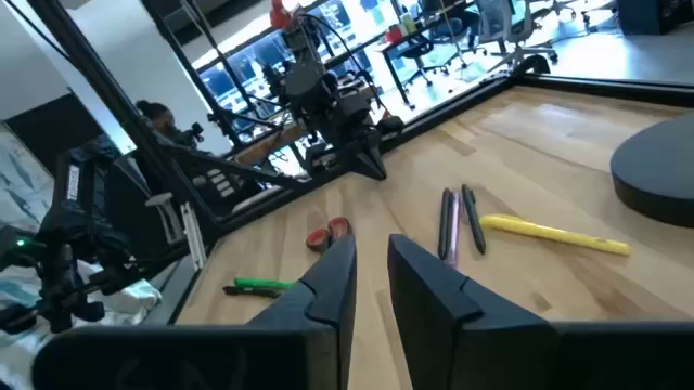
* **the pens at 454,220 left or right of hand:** right
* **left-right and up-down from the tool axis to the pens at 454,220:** right 11.9 centimetres; down 12.0 centimetres
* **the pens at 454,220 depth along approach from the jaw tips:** 28.4 centimetres
